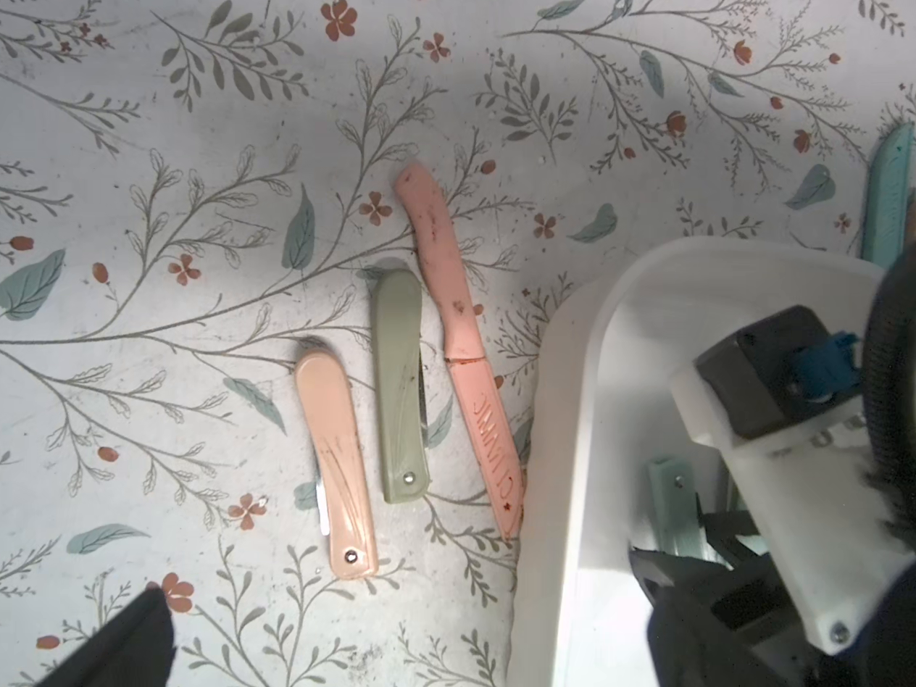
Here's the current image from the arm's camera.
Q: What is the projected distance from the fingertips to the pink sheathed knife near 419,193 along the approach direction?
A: 16.0 centimetres
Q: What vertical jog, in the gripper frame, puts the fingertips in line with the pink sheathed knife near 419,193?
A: up: 4.2 centimetres
